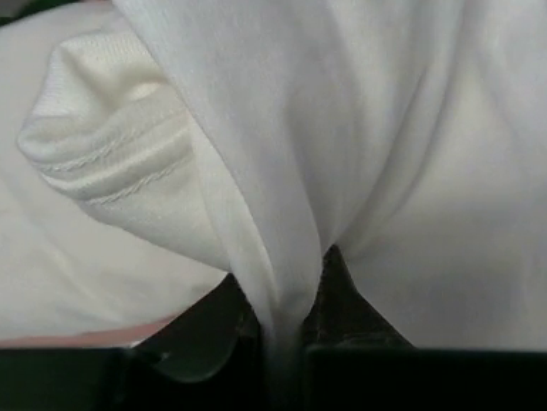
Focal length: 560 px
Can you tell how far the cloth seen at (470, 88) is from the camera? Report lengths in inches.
8.4 in
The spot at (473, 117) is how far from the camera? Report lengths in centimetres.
21.4 cm
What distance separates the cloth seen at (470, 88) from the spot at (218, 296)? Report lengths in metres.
0.153 m
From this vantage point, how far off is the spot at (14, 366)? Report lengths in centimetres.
3.6 cm
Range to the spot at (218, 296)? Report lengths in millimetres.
105 mm
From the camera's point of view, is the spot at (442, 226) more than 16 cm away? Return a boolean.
true
